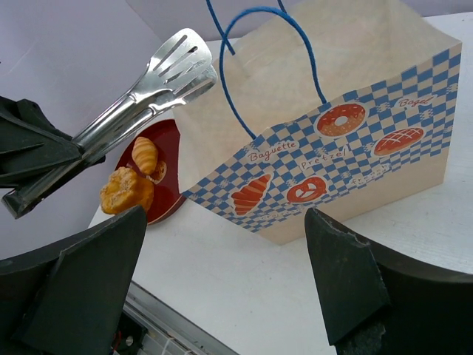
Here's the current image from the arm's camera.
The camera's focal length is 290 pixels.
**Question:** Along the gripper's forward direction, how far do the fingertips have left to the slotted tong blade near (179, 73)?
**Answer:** Close to 18.2 centimeters.

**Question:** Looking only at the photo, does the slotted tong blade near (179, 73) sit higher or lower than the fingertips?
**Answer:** The slotted tong blade near (179, 73) is higher in the photo.

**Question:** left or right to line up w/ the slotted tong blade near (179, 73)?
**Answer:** left

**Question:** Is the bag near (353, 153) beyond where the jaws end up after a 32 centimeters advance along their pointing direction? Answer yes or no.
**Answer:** no

